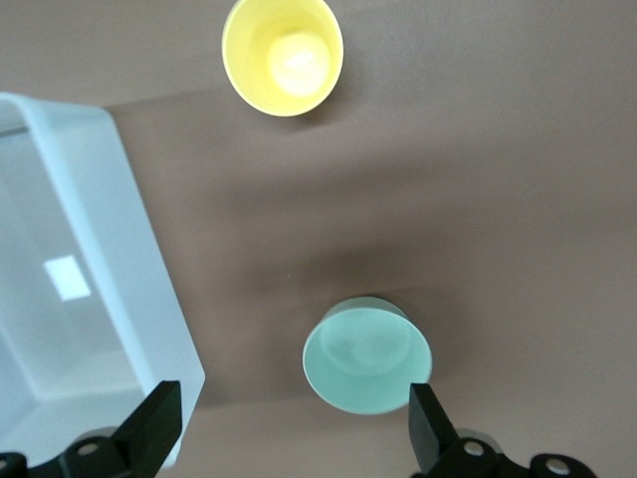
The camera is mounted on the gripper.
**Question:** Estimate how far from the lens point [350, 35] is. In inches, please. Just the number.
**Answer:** 11.9

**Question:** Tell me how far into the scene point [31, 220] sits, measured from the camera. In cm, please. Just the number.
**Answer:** 38.4

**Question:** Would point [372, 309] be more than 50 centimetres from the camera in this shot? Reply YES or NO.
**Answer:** NO

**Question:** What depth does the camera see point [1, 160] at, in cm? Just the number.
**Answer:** 36.2

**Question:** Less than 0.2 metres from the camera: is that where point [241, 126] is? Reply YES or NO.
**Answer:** NO

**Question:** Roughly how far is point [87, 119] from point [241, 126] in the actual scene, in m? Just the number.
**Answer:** 0.123

